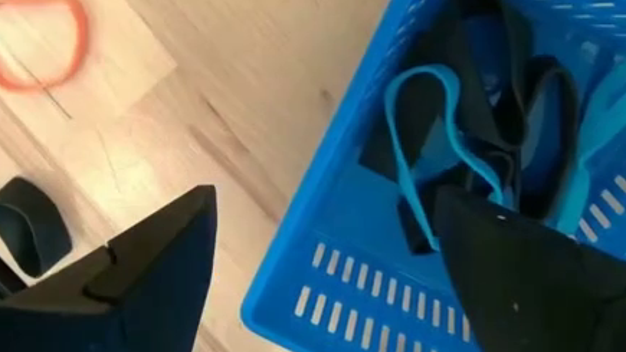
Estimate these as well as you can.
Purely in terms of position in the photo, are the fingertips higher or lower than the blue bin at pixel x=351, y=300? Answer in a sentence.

The fingertips are higher in the photo.

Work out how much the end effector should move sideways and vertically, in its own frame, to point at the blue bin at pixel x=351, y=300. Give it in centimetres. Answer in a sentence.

In the gripper's own frame, pointing the fingers straight at the blue bin at pixel x=351, y=300 calls for a shift of 1.6 centimetres right and 8.0 centimetres down.

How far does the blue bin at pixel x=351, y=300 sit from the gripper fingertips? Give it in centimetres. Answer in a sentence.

The straight-line distance between the gripper tips and the blue bin at pixel x=351, y=300 is 10.1 centimetres.

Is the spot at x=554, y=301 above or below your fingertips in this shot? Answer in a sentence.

In the shot, the spot at x=554, y=301 is below the fingertips.

